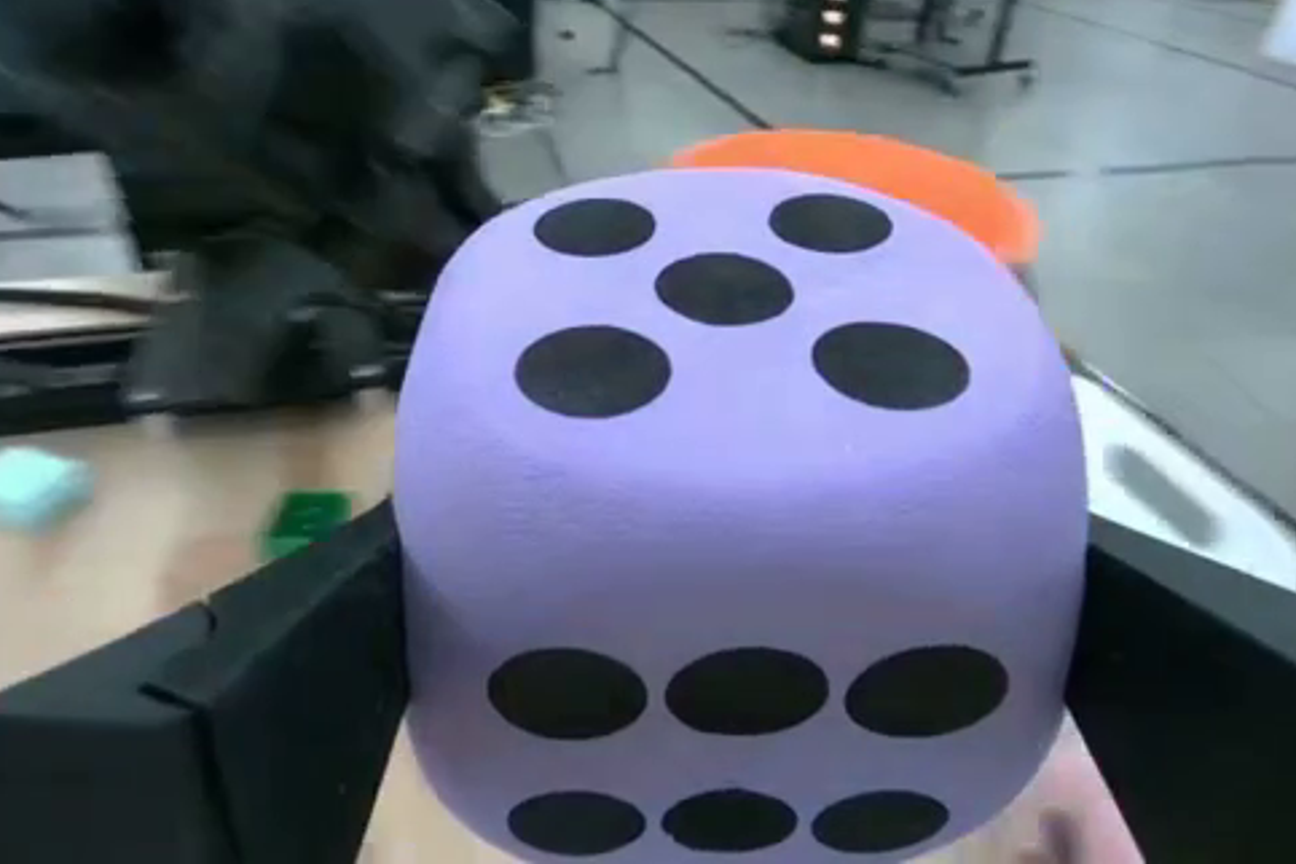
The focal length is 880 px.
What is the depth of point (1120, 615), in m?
0.087
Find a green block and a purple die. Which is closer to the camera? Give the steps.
Green block: at (315, 511), depth ≈ 38.3 cm
Purple die: at (744, 478), depth ≈ 8.0 cm
Comparison: 8.0 < 38.3
Closer: purple die
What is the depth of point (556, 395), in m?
0.085
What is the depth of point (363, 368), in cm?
47.2
